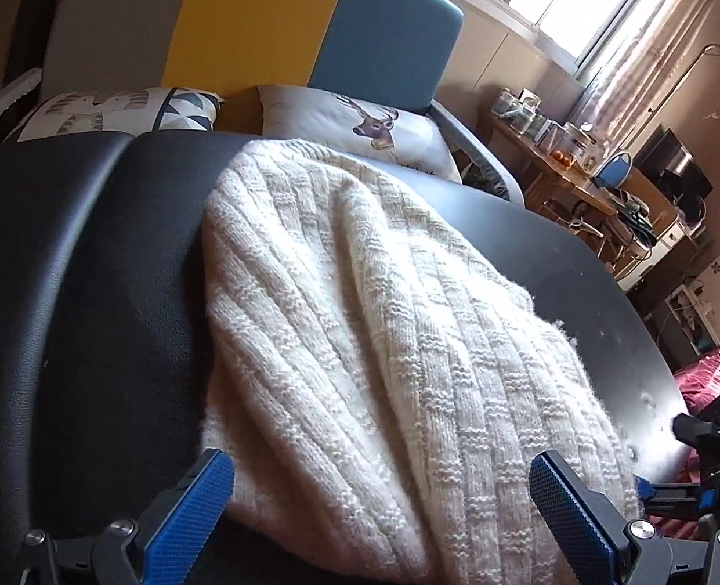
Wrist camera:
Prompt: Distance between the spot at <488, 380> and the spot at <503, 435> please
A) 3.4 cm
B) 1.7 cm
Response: A

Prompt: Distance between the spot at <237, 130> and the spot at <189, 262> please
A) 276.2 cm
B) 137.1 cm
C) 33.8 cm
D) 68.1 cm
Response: D

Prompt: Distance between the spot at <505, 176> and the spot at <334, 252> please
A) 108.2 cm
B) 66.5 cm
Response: B

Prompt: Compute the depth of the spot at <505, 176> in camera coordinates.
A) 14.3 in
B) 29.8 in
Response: B

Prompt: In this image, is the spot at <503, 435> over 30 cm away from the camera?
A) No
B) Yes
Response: A

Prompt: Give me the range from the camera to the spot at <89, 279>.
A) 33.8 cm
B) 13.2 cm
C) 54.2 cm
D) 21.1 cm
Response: D

